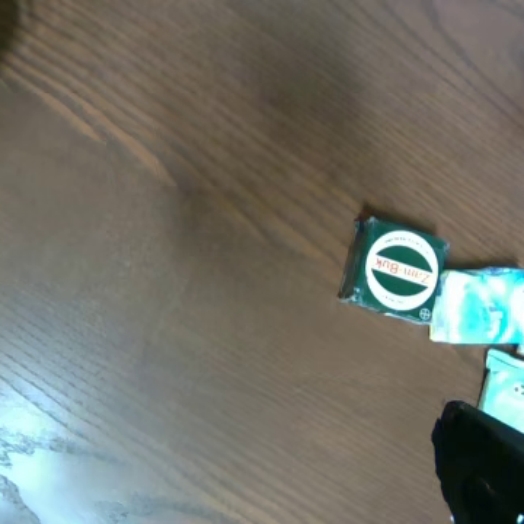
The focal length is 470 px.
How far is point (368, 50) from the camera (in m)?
0.370
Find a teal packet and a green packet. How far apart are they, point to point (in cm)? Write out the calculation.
Teal packet: at (485, 312), depth ≈ 33.2 cm
Green packet: at (395, 262), depth ≈ 33.1 cm
Difference in the image plane ≈ 7.4 cm
Depth difference = 33.2 − 33.1 = 0.1 cm
Straight-line distance = √(difference in the image plane² + depth difference²) = √(7.4² + 0.1²) = 7.4 cm
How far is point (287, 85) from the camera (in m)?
0.357
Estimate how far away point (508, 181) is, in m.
0.380
